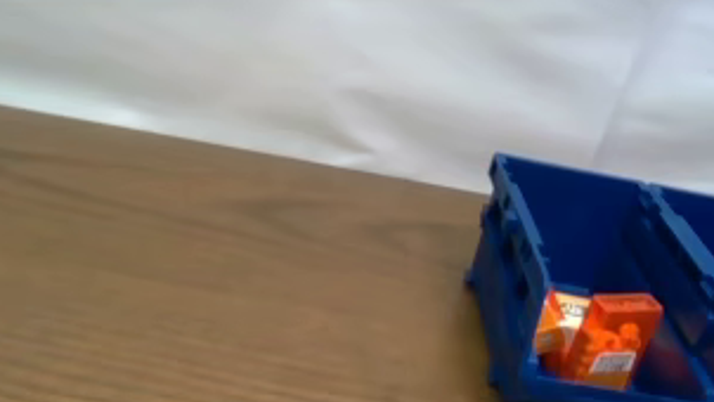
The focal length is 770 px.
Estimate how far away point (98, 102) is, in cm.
60.2
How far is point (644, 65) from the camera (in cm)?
55.0
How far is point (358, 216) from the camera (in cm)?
55.6
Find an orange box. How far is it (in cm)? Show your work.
Position in the image: (620, 325)
Opposite edges: (590, 383), (633, 294)
Apparent span = √((633 - 590)² + (383 - 294)²) = 99 px
Actual span ≈ 5.0 cm
Depth = focal length · actual span / apparent span = 770 · 5.0 / 99 = 38.9 cm
